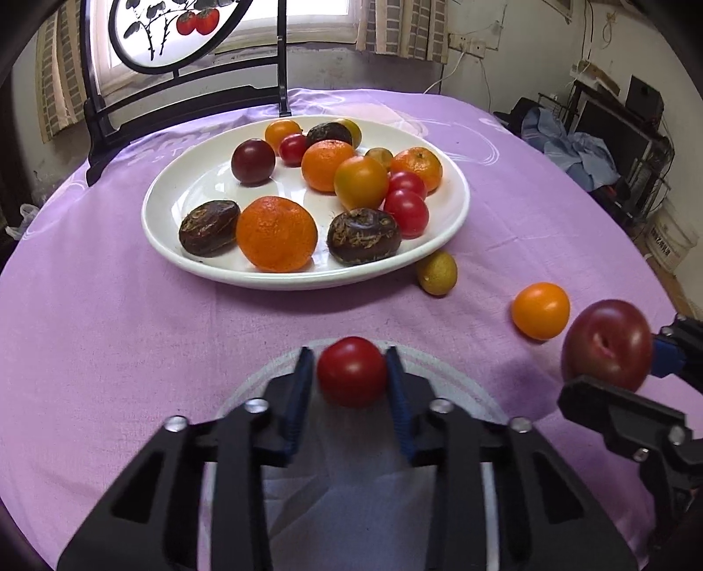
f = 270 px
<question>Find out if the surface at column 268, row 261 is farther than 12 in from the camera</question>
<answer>no</answer>
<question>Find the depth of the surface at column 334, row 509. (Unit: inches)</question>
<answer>About 3 in.</answer>
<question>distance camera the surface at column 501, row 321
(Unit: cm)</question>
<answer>It's about 15 cm away.</answer>
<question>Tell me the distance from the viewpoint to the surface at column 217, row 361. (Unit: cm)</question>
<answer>It's 12 cm away.</answer>
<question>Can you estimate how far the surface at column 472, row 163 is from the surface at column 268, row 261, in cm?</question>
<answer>Estimated: 27 cm.</answer>
